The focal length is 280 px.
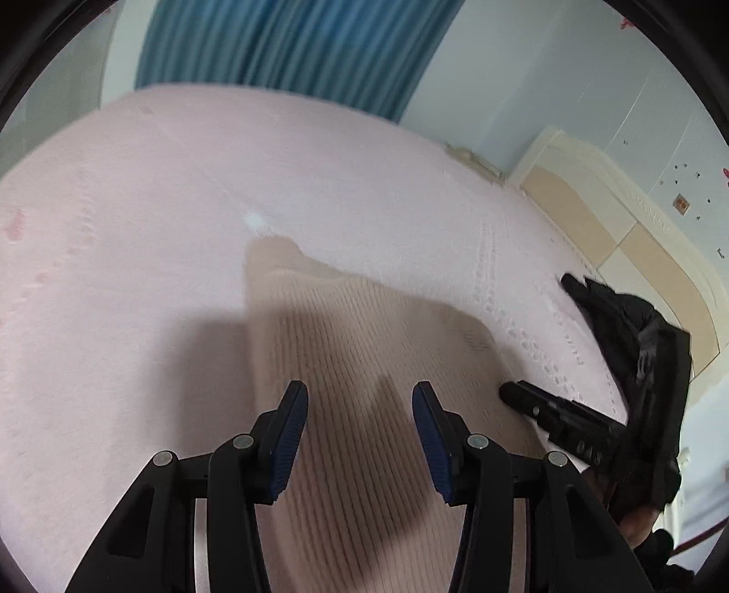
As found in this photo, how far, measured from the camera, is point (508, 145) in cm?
157.1

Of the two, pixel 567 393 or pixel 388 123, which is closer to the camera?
pixel 567 393

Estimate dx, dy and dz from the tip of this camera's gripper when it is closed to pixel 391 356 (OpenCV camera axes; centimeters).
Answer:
(2.1, -0.9, 4.6)

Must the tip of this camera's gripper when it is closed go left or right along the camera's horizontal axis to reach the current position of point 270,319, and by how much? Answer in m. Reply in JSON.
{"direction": "left", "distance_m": 0.055}

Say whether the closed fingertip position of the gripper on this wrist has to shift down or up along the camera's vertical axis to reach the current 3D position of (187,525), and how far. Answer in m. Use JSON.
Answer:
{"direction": "down", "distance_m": 0.022}

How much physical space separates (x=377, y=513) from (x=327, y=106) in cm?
132.2

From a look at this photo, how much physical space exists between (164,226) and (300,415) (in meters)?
0.26

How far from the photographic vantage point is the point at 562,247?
0.98 meters

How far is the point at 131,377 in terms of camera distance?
0.14 metres

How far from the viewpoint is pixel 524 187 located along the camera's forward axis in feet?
4.66

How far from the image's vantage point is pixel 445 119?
5.505 feet

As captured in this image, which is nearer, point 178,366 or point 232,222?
point 178,366

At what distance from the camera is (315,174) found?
0.42 meters

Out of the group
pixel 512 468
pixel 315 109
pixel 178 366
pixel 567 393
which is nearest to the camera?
pixel 512 468

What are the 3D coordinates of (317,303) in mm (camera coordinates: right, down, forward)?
(-28, -9, 186)

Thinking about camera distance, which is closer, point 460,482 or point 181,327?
point 460,482

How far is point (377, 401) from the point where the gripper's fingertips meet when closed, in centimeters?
2.5

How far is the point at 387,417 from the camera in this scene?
0.473ft

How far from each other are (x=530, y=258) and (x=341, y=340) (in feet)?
2.12

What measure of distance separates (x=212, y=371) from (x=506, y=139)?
2314mm

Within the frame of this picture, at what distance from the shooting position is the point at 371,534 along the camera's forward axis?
97 millimetres

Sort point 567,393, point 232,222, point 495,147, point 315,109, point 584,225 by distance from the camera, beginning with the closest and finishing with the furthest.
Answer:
1. point 232,222
2. point 567,393
3. point 315,109
4. point 584,225
5. point 495,147

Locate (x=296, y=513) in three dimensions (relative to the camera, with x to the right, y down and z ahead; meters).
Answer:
(-0.027, 0.086, 0.098)

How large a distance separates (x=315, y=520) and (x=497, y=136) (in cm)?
243.0

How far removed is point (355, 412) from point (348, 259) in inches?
7.88

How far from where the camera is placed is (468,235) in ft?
1.65

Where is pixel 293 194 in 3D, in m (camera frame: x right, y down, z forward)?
(-0.091, -0.169, 0.355)
